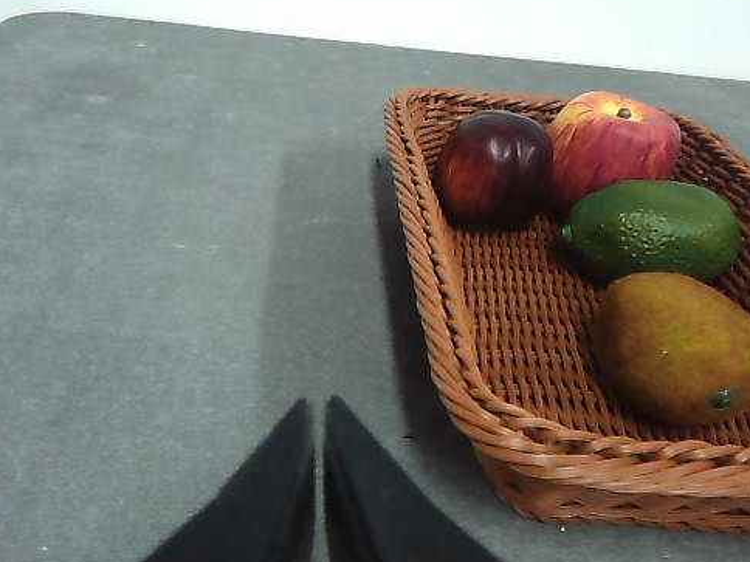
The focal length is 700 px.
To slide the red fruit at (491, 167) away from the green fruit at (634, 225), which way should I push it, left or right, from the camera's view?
left
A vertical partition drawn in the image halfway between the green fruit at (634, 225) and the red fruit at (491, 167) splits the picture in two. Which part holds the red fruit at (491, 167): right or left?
left
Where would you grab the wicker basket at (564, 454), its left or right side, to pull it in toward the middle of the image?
left
